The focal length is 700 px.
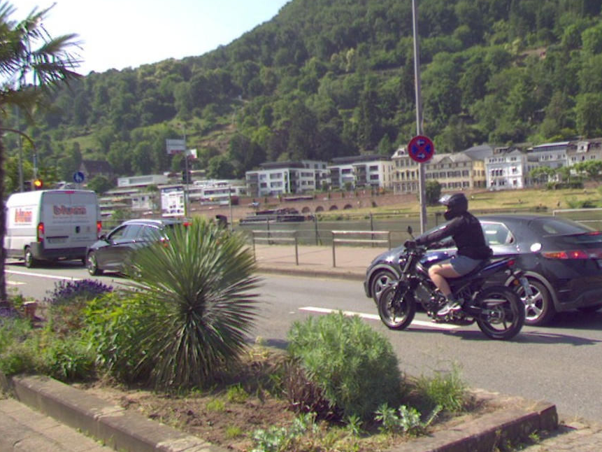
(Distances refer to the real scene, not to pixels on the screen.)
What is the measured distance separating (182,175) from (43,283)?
34.5ft

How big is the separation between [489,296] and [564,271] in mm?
969

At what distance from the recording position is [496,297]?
7689 mm

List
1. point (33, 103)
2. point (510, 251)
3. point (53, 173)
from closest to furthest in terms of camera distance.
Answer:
point (510, 251)
point (33, 103)
point (53, 173)

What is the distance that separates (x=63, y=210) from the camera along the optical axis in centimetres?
2370

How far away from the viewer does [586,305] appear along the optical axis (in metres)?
8.48

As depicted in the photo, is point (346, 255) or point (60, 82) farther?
point (346, 255)

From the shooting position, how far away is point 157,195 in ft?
104

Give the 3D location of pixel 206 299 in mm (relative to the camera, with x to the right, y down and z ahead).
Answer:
(-1737, 1354, 13689)

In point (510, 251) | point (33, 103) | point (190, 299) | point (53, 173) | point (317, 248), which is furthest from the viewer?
point (53, 173)

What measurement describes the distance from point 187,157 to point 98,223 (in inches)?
253

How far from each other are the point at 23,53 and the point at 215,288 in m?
8.21

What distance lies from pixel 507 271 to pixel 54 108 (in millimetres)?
5862

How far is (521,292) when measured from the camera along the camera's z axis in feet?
24.8

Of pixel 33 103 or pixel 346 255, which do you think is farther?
pixel 346 255

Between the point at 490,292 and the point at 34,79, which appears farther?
the point at 34,79

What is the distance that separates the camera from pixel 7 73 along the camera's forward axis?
8.93 m

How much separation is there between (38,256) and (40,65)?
14573 millimetres

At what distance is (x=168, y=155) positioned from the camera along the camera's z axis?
29.5 metres

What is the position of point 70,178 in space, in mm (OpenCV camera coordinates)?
(-11680, -2404, 37968)

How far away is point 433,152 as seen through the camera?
14.8m

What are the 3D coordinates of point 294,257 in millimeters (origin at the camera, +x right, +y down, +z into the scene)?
(-134, 956, 22637)

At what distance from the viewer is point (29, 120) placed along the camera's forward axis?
8.77 meters
